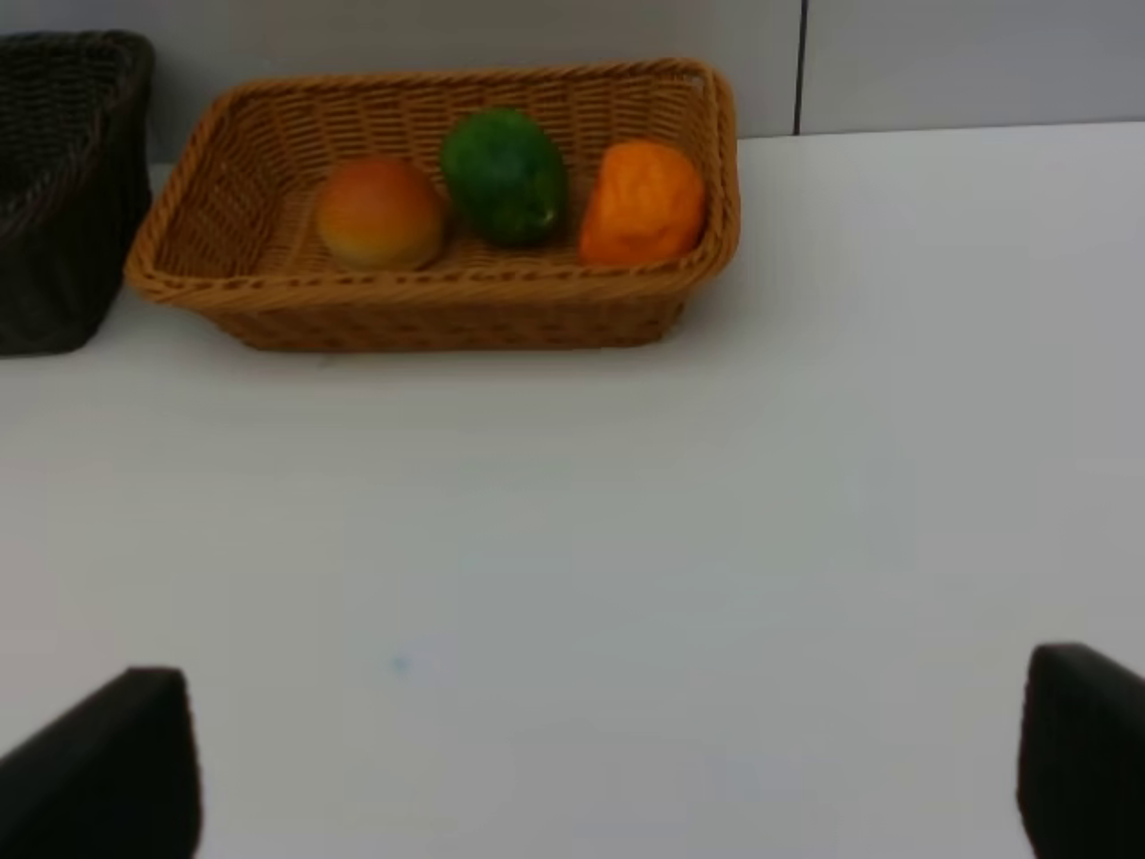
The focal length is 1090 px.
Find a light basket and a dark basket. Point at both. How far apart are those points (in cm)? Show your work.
Light basket: at (449, 314), depth ≈ 54.9 cm
Dark basket: at (63, 195), depth ≈ 54.9 cm
Difference in the image plane ≈ 20.1 cm
Depth difference = 54.9 - 54.9 = 0.0 cm
Straight-line distance = √(difference in the image plane² + depth difference²) = √(20.1² + 0.0²) = 20.1 cm
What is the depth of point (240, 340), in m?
0.580
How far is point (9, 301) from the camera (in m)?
0.562
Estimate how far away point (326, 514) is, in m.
0.514
